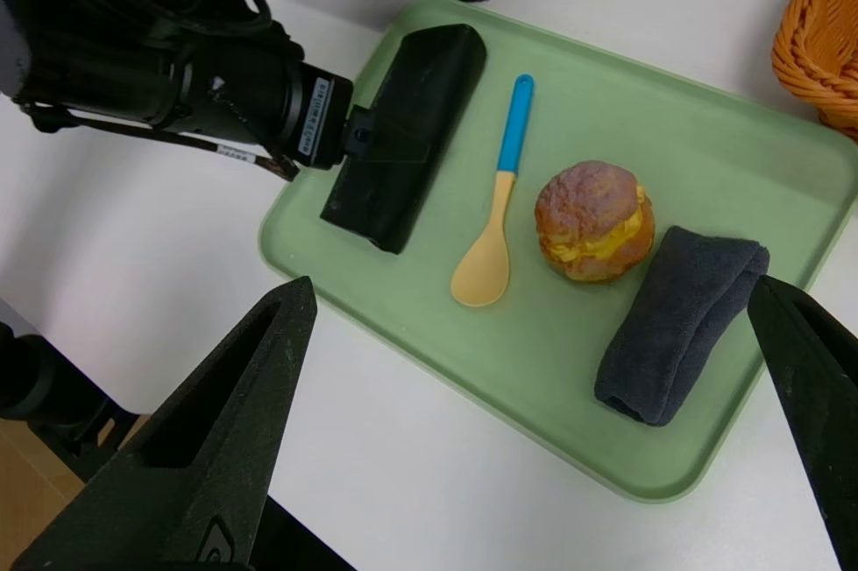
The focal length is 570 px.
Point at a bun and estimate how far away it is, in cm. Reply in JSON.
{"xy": [595, 222], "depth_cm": 34.5}
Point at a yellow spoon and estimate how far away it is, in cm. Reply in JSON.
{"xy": [482, 272], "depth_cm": 41.2}
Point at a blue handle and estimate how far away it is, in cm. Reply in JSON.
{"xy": [525, 84], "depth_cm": 42.5}
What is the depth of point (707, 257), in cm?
33.3
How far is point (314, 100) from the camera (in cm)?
31.0
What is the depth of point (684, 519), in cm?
34.2
